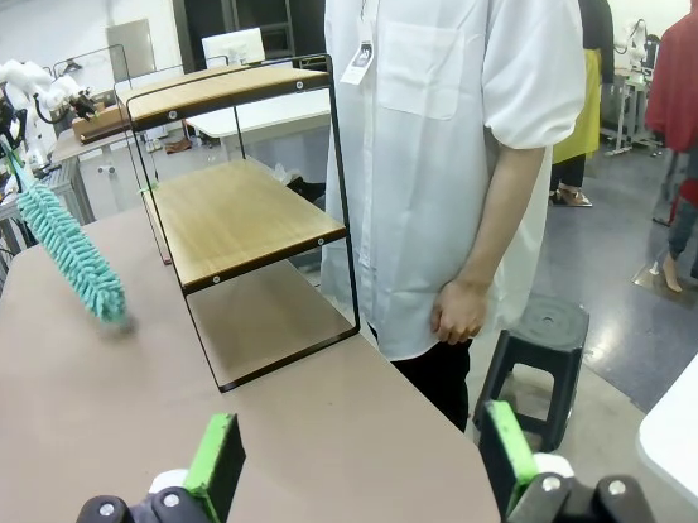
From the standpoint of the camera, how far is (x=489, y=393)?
1.278 m

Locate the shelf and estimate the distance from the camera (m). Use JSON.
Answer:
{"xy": [242, 215], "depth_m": 0.599}

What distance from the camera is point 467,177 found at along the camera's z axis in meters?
0.629

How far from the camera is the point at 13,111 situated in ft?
2.024

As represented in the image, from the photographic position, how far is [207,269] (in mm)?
481

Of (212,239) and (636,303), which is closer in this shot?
(212,239)

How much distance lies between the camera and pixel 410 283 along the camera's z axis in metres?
0.714

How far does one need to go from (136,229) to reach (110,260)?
0.471ft

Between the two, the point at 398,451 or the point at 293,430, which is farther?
the point at 293,430

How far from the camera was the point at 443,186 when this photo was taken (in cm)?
64.0

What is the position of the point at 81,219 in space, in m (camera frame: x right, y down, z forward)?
(-1.548, -0.265, 2.321)

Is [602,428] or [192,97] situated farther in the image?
[602,428]

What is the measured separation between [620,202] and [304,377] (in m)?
2.986

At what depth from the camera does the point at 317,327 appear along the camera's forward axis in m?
0.639

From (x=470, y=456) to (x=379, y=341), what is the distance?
380 mm

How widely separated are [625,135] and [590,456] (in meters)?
3.724

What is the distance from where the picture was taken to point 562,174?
2865 millimetres

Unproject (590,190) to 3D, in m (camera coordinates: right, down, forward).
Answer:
(1.751, -0.538, 2.973)
